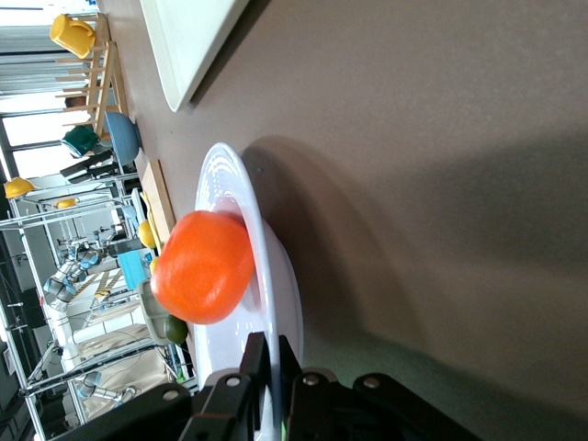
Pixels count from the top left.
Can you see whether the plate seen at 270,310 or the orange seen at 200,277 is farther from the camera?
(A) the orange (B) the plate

(A) the orange

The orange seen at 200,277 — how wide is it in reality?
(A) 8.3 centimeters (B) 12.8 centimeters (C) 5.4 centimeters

(C) 5.4 centimeters

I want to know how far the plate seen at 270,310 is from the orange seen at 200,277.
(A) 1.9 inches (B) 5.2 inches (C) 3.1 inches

(C) 3.1 inches

